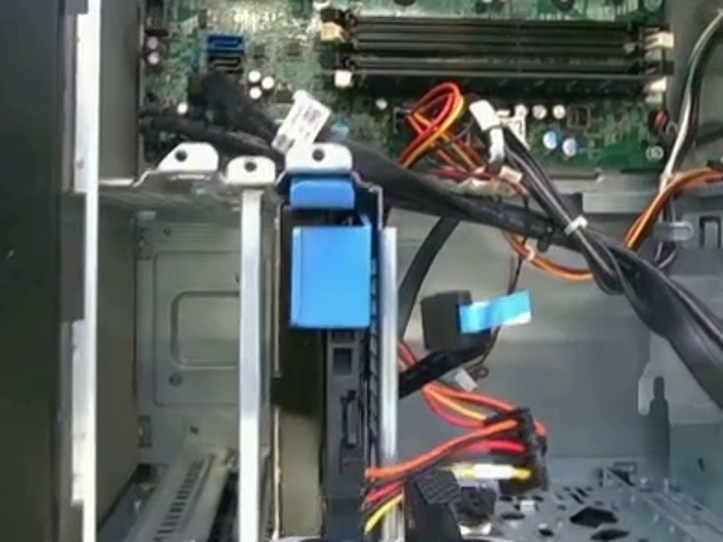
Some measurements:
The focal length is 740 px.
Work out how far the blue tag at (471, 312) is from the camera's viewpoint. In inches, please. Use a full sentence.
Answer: Measured from the camera, the blue tag at (471, 312) is 7.1 in away.
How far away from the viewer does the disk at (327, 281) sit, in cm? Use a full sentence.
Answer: Looking through the camera, the disk at (327, 281) is about 19.4 cm away.
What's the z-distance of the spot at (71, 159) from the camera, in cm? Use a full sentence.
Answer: Relative to the camera, the spot at (71, 159) sits at a depth of 17.6 cm.
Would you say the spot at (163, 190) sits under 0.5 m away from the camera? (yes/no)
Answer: yes
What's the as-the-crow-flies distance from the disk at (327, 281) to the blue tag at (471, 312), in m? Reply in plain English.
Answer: Straight-line distance, the disk at (327, 281) to the blue tag at (471, 312): 0.039 m.
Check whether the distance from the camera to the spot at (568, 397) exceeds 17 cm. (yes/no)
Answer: yes
